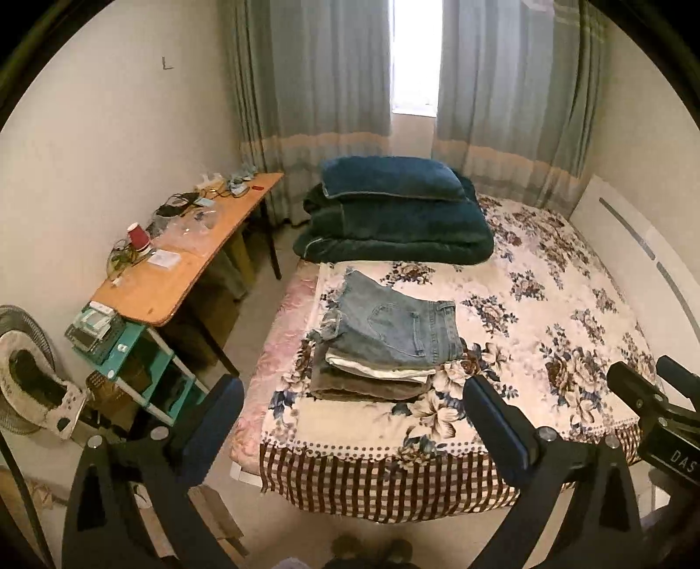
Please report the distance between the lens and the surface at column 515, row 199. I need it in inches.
around 69.9 in
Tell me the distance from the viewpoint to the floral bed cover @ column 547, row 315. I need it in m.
around 0.942 m
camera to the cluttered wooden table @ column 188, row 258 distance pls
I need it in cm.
around 91.6 cm
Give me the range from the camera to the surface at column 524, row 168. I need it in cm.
around 158.8 cm
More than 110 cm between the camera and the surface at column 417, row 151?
yep
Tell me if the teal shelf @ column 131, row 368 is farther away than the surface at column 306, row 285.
nope
